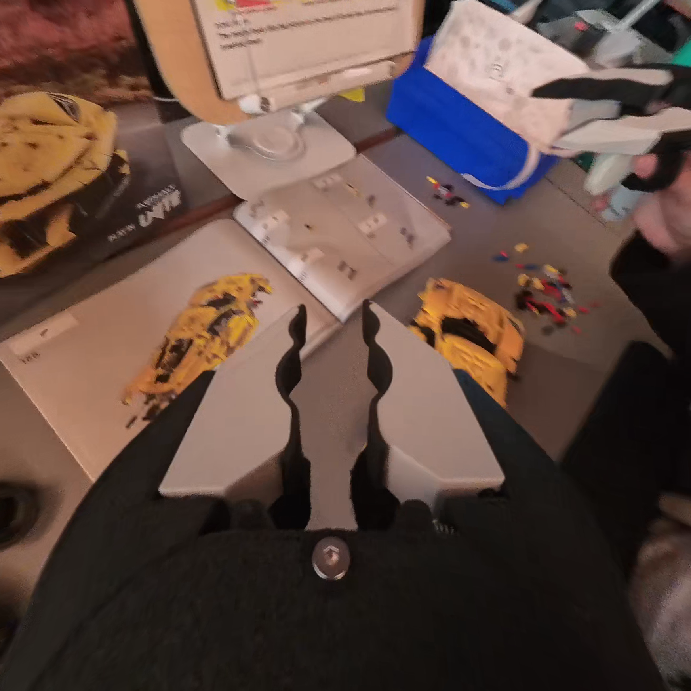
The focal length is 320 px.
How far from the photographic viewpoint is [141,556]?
5.4 centimetres

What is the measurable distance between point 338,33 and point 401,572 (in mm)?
462

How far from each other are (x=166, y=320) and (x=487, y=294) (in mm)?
409

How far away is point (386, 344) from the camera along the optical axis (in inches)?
4.18

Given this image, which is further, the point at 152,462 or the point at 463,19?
the point at 463,19

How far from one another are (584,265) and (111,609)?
2.207ft

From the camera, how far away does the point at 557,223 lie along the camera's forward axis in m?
0.563

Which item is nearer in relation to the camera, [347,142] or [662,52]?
[347,142]

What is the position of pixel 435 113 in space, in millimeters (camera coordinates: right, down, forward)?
(144, -377, 507)

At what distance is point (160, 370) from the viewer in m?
0.305

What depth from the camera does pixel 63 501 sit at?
254mm

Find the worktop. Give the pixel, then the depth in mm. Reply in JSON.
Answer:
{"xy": [543, 420], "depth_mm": 393}

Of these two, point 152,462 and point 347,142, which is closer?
point 152,462

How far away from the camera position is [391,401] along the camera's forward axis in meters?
0.085

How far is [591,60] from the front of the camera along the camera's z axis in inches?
36.88

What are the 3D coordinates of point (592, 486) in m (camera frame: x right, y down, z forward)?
(0.261, 0.148, 0.350)

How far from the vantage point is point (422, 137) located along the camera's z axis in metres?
0.550

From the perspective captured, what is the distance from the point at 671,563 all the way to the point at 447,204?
0.514 meters
